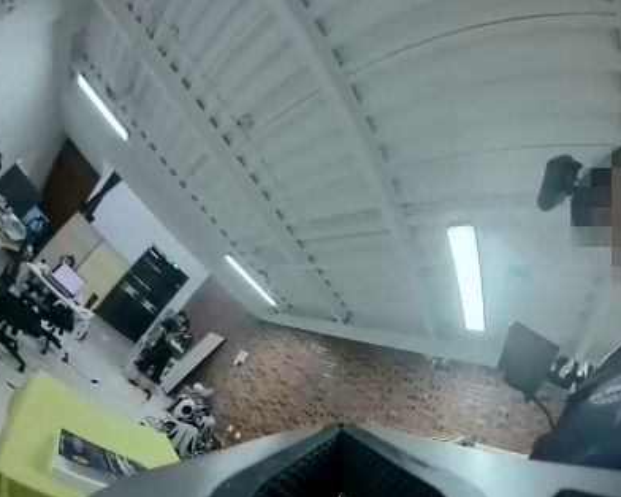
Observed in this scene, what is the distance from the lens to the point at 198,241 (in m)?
4.29

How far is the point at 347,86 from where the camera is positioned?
5.156 ft

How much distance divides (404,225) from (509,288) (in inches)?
46.86

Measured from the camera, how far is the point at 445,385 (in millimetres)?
2085

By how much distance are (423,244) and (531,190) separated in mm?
1037

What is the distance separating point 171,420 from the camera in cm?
289.1

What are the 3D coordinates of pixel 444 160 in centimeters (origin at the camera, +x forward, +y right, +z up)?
(157.2, 92.4, 66.6)

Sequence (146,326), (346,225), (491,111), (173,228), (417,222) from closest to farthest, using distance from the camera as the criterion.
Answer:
(491,111) → (417,222) → (346,225) → (173,228) → (146,326)

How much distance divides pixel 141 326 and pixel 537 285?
10.32 m

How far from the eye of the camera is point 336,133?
1.92 m

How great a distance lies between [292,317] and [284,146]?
327.4cm

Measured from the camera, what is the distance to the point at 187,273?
8.78 m

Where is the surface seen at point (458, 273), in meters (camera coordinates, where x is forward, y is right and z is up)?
(1.581, 1.090, -0.143)

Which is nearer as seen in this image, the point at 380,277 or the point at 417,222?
the point at 417,222

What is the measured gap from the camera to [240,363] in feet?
14.29

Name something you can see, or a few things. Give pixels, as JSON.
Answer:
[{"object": "book", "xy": [95, 456]}]

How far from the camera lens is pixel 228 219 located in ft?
12.33

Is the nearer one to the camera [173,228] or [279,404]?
[279,404]
